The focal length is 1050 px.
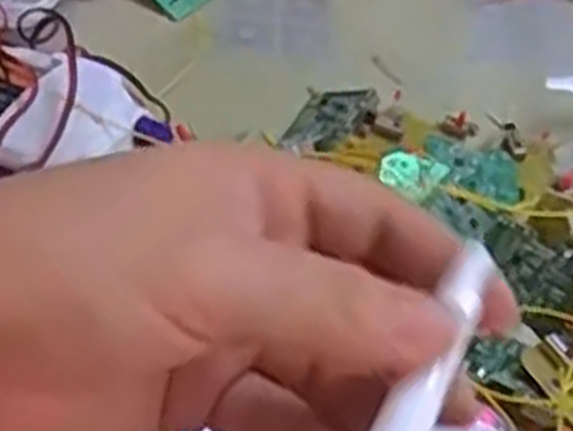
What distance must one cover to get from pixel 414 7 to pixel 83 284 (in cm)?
38.1

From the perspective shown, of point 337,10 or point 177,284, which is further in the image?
point 337,10

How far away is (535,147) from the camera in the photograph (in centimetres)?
47.3

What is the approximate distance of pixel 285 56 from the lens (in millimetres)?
515

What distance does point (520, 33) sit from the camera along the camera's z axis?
539 mm

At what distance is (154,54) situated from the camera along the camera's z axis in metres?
0.515

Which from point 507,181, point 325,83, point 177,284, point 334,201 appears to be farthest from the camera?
point 325,83

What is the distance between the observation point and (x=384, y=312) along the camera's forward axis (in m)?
0.216

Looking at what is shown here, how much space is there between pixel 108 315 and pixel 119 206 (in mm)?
22

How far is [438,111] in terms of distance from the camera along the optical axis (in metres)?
0.499

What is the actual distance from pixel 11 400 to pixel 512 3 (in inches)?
15.97

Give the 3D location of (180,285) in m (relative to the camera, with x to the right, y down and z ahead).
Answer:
(-0.020, 0.013, 0.203)

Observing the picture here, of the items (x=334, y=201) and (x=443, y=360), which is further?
(x=334, y=201)

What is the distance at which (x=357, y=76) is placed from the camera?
0.514 metres

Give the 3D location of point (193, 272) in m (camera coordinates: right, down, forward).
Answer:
(-0.018, 0.011, 0.203)

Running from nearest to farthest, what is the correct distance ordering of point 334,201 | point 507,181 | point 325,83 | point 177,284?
point 177,284 → point 334,201 → point 507,181 → point 325,83

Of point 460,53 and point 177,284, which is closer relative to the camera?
point 177,284

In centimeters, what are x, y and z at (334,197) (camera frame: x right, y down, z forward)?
(1.1, -0.4, 24.2)

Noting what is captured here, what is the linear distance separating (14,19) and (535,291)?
0.844 feet

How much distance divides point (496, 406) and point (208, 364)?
6.61 inches

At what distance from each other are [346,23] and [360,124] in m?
0.086

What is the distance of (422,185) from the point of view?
42.4 centimetres

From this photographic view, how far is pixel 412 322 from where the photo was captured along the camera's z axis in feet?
0.716
